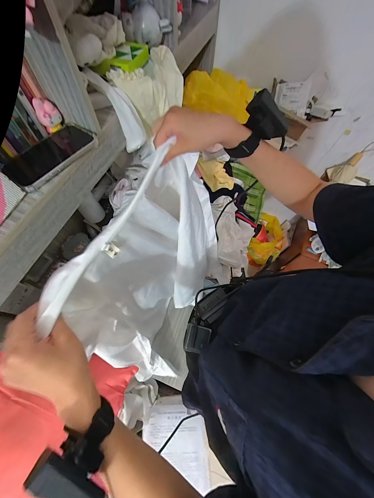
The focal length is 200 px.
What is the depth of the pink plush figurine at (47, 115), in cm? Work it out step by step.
Endpoints: (34, 98), (59, 129)
True size ≈ 7.2 cm
Apparent size = sqrt((59 - 34)^2 + (129 - 98)^2) = 40 px
Distance = focal length * true size / apparent size = 200 * 7.2 / 40 = 36.0 cm
